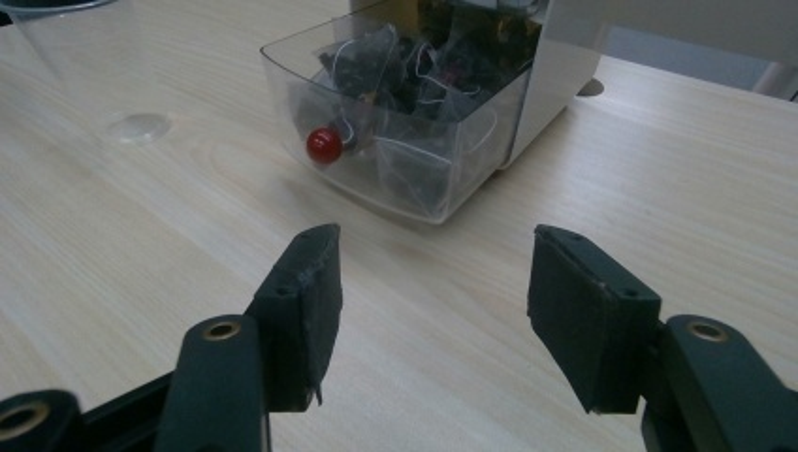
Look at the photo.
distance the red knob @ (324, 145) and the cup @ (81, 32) 16.7 centimetres
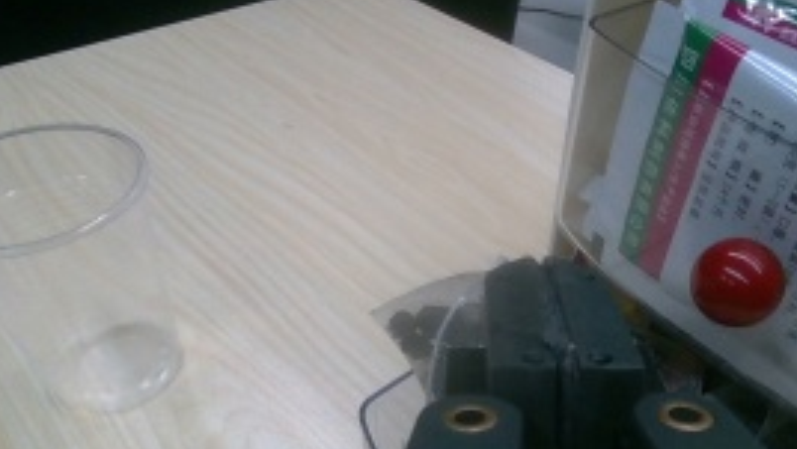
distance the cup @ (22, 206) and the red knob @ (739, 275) 24.2 centimetres
